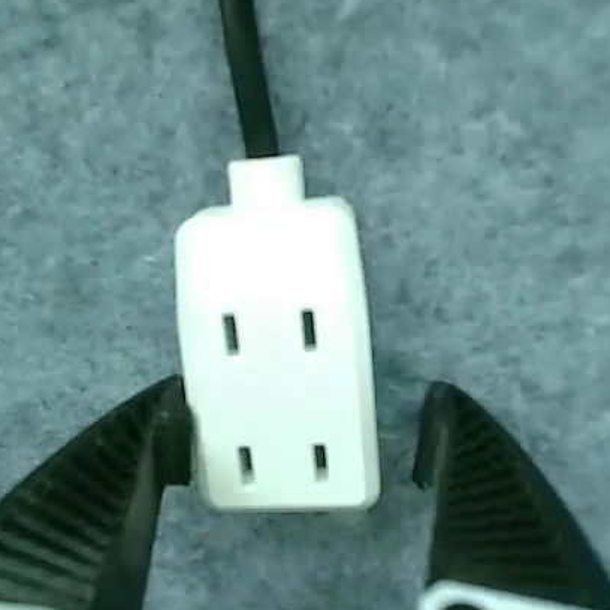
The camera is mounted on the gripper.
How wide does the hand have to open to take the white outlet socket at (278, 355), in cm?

3.0 centimeters

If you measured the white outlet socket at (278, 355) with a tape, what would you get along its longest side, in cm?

5.7 centimeters

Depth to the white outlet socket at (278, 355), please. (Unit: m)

0.104 meters

